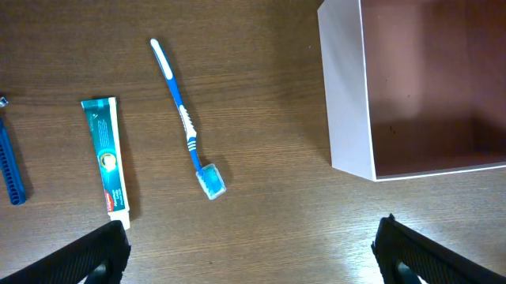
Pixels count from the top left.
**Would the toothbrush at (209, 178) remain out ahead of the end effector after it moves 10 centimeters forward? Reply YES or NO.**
YES

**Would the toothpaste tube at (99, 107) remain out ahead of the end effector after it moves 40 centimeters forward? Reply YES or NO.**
NO

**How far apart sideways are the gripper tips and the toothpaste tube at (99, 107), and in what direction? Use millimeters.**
left 167 millimeters

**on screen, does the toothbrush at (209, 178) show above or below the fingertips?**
above

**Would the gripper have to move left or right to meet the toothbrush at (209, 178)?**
left

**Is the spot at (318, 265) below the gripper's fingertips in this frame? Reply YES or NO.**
YES

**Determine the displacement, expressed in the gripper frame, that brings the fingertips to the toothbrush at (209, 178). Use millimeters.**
left 48 millimeters, down 92 millimeters and forward 172 millimeters

